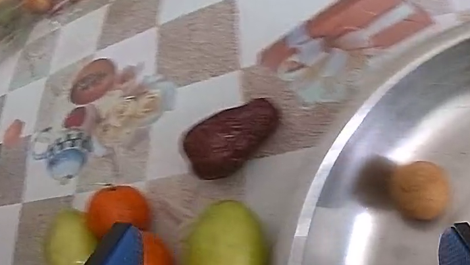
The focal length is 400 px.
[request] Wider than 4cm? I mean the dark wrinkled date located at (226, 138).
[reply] no
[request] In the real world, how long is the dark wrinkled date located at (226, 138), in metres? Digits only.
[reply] 0.052
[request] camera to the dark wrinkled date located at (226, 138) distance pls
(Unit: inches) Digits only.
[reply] 7.9
